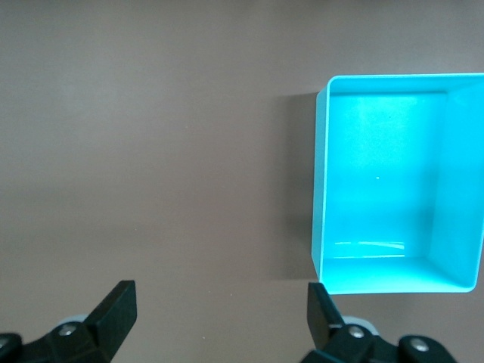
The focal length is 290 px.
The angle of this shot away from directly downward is 11°.
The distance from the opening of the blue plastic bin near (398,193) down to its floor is 3.8 in.
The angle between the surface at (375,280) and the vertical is 2°.
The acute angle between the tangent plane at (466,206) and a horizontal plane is 87°.
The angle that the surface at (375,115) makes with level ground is 1°.
